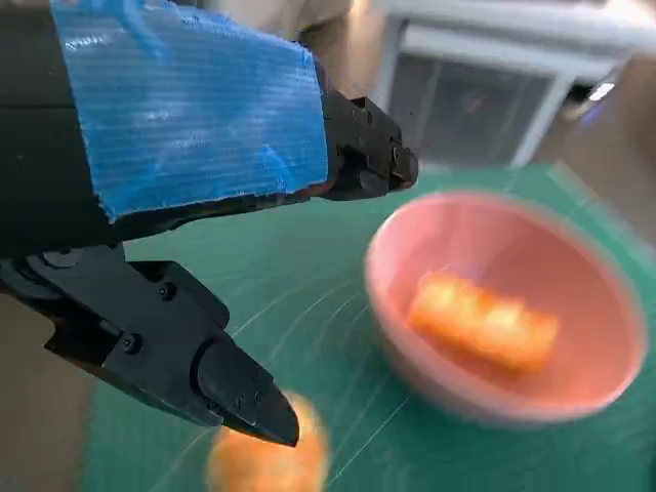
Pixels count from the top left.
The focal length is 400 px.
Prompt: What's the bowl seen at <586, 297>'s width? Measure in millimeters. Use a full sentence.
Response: In reality, the bowl seen at <586, 297> is 189 mm wide.

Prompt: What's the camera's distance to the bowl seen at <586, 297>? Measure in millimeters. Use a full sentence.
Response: The z-distance from the camera to the bowl seen at <586, 297> is 321 mm.

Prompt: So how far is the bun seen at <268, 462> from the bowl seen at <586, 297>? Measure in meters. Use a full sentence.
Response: Between the bun seen at <268, 462> and the bowl seen at <586, 297>, the distance is 0.272 m.

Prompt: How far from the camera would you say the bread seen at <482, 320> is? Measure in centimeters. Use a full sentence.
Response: The estimated depth of the bread seen at <482, 320> from the camera is 29.2 cm.

